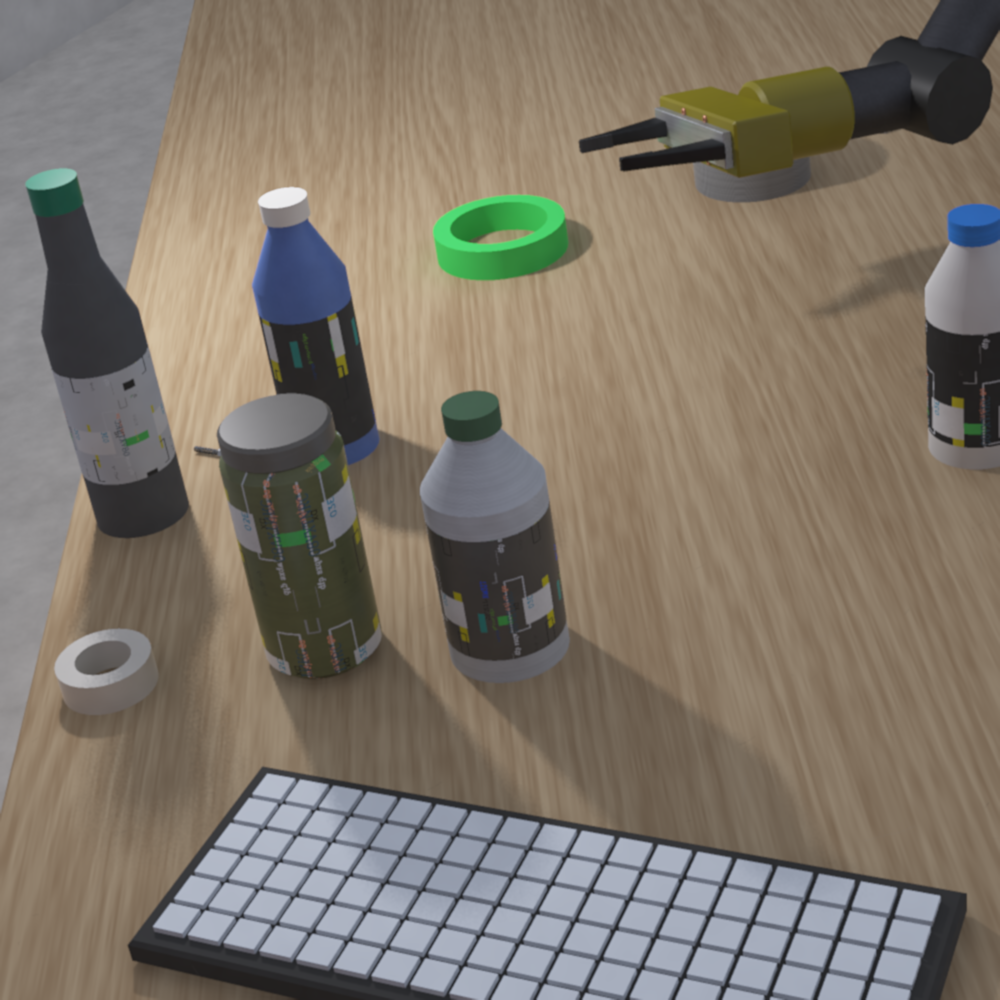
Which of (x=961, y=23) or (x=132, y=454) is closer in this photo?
(x=132, y=454)

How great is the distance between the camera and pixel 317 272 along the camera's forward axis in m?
1.21

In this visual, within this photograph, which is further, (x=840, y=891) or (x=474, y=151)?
(x=474, y=151)

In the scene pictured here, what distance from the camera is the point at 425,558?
1.17 meters

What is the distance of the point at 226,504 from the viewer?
4.108 feet

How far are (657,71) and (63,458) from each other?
45.11 inches

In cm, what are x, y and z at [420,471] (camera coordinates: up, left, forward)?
(1.8, 5.1, 125.4)

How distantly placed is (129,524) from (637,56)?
0.84 m

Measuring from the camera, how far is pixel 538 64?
186.6 cm

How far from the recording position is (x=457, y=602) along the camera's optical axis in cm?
103.5

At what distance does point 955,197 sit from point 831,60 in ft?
1.08

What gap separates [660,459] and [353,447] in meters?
0.20

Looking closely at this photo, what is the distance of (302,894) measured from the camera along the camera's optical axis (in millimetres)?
910

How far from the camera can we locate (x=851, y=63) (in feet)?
5.76

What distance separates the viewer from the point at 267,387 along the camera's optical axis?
1.38m

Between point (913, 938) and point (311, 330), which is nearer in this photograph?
point (913, 938)

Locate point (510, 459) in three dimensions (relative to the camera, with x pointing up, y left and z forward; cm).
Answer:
(2.1, -0.5, 100.4)
